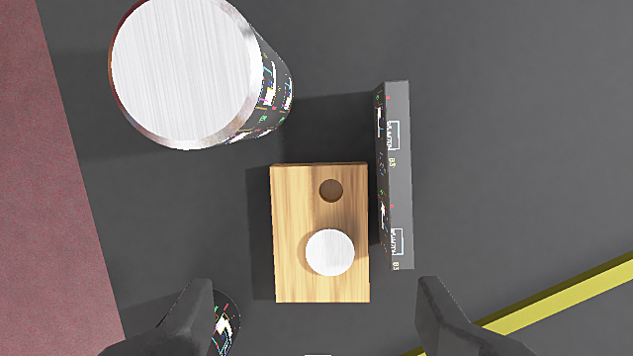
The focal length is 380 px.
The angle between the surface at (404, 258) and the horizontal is 0°.
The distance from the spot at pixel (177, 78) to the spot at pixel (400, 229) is 0.142m.
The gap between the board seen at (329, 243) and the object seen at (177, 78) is 0.022m.
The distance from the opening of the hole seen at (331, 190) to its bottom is 0.014m.
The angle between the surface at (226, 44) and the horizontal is 0°.
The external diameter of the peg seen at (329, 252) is 0.034m.
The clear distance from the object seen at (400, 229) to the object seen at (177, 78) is 0.056m.
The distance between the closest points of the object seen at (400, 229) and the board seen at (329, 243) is 0.007m.
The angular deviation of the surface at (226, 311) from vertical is 0°.
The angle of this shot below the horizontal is 81°.
